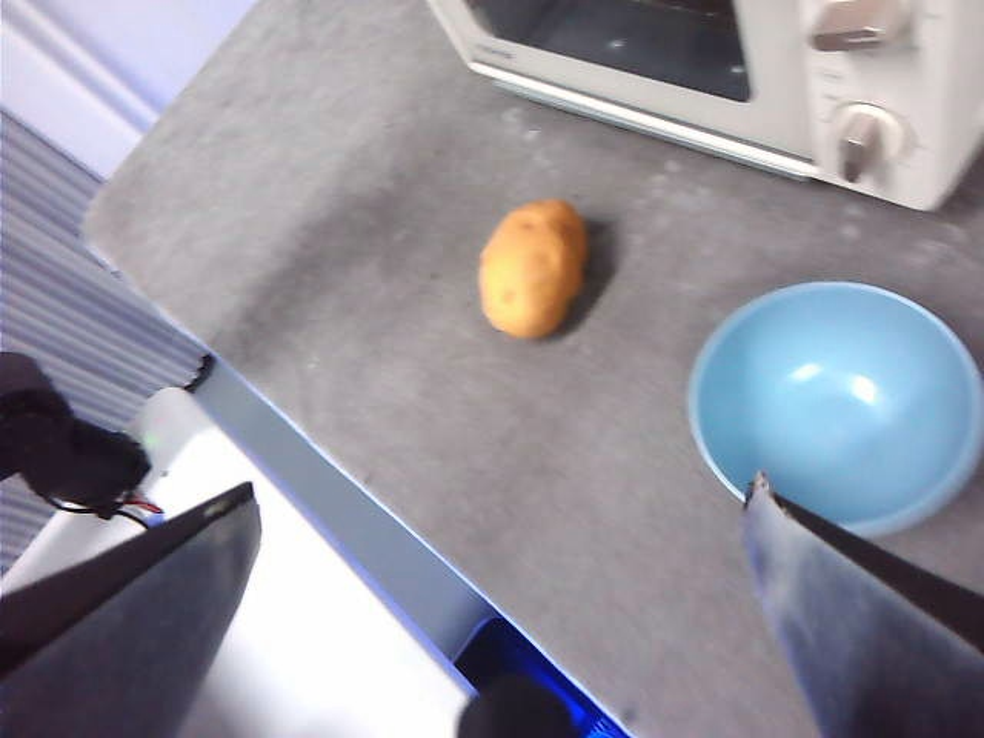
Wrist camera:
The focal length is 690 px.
Forward gap along the gripper's axis between gripper tips and the potato? Use metres. No need to be exact. Digits only. Answer: 0.30
What's the distance to the bowl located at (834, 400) from the camera position? Use metres. No need to be exact. Digits only. Answer: 0.37
Is the bowl further left than the gripper is? Answer yes or no. Answer: no
how much do we shift the wrist sideways to center the fingers on the potato
Use metres. No need to be exact. Answer: right: 0.02
